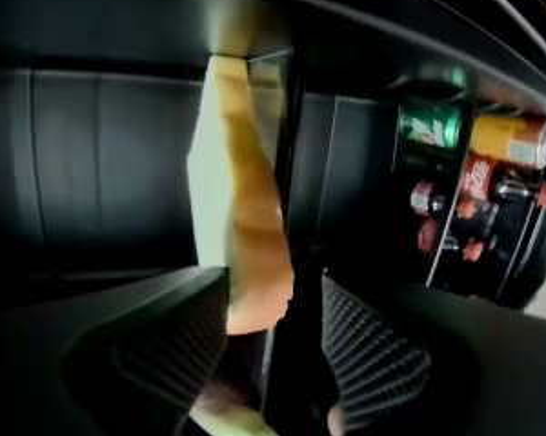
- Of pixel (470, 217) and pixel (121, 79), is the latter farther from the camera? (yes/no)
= no
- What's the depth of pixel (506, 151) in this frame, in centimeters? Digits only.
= 27.9
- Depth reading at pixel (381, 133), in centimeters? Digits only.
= 44.0
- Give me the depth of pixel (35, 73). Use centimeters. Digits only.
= 22.3
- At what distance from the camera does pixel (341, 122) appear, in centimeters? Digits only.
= 39.9
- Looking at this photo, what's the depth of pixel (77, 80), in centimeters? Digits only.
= 24.7
